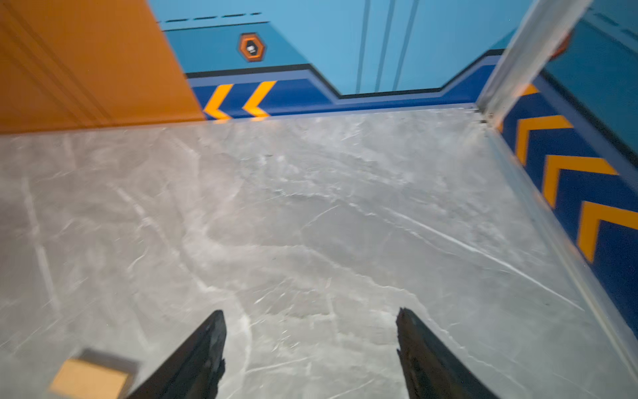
[INFO] the spot at <394, 350> distance to camera: 23.6 centimeters
[INFO] the spot at <552, 96> z-depth: 35.1 centimeters
[INFO] distance from camera to the spot at <287, 349>: 24.2 centimeters
